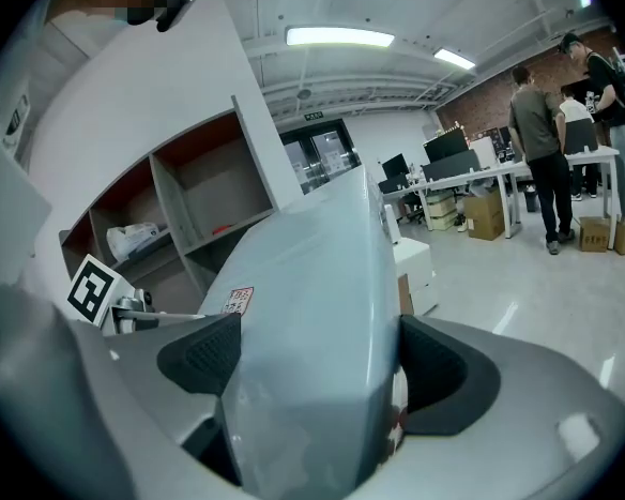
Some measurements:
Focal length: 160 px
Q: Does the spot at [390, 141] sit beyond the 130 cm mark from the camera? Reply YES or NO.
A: YES
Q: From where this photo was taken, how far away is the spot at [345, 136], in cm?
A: ~299.9 cm
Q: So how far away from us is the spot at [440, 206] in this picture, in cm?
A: ~187.9 cm
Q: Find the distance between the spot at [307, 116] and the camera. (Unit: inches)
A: ~84.0 in
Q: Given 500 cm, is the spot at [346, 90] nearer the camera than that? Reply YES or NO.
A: YES
